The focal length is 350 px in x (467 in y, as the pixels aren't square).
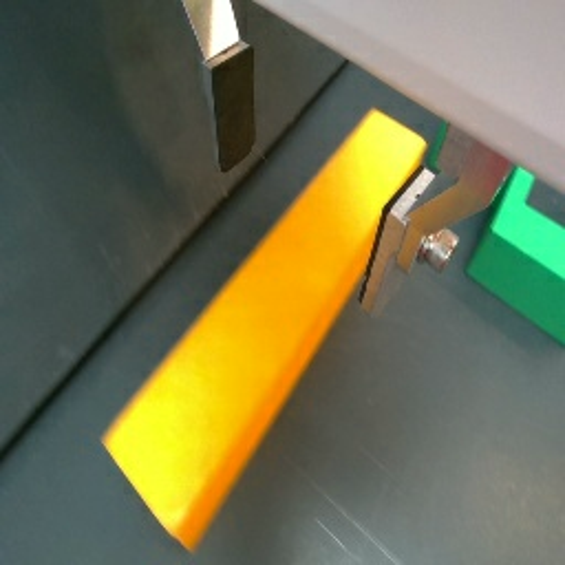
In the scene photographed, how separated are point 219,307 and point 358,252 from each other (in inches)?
2.78

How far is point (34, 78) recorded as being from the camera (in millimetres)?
152

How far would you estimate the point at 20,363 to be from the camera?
0.15 meters

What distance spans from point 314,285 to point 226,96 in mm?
70

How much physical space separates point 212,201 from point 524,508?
0.20 meters

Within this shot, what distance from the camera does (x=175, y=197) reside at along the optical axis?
0.20 meters

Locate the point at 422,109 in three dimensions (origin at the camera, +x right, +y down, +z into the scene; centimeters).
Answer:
(12.0, -10.8, 28.1)

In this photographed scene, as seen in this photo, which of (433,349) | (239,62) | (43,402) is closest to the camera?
(239,62)

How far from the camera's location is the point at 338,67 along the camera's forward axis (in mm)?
289

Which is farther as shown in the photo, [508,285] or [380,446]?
[508,285]

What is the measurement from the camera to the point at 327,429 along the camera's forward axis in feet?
0.54

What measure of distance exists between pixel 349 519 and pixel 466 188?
0.11 m

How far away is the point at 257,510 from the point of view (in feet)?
0.48

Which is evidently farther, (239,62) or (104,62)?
(104,62)

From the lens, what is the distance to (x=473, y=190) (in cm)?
9.3

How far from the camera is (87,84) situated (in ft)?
0.54

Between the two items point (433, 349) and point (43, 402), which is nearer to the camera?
point (43, 402)

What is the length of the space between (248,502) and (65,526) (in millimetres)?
76

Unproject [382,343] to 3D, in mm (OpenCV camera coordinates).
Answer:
(57, 23, 185)

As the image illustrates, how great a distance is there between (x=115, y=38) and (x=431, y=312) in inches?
7.90

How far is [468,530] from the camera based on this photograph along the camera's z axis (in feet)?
0.48

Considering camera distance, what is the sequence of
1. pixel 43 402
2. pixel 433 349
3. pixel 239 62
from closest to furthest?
1. pixel 239 62
2. pixel 43 402
3. pixel 433 349

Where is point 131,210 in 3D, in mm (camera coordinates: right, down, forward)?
(-76, -29, 180)
